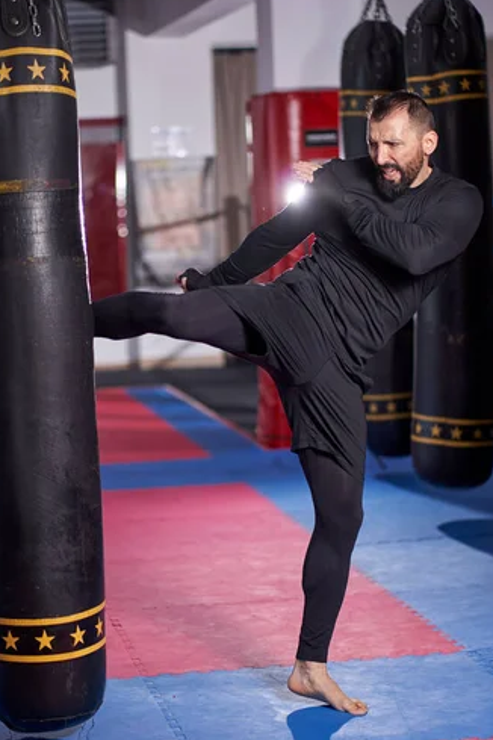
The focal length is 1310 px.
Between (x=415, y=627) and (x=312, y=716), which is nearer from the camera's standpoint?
(x=312, y=716)

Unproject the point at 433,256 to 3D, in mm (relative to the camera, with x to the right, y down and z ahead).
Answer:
(480, -292, 3378)

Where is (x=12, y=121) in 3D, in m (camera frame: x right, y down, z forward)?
(-0.54, -0.58, 3.04)

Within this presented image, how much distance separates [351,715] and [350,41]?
3.77m

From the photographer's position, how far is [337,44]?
313 inches

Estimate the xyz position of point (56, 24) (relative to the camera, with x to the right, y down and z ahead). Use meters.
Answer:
(-0.45, -0.82, 3.13)

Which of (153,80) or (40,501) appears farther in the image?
(153,80)

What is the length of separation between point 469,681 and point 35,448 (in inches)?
61.8

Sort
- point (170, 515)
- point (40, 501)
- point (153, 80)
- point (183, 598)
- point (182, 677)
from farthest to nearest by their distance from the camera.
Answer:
point (153, 80) → point (170, 515) → point (183, 598) → point (182, 677) → point (40, 501)

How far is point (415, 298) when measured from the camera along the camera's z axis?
359cm

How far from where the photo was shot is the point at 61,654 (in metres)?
3.18

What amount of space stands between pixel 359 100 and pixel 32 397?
3.70m

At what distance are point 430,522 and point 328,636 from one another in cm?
248

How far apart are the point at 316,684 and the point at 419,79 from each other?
9.15 ft

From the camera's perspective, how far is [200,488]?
708 centimetres

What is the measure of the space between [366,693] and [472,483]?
191 cm

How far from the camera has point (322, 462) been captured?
11.7ft

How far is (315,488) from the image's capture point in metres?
3.60

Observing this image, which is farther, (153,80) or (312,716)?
(153,80)

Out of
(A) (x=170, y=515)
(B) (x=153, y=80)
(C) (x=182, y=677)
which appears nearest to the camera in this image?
(C) (x=182, y=677)

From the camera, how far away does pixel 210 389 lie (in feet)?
37.4

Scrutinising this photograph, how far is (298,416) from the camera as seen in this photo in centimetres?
357

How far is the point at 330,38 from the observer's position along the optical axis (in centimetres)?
793
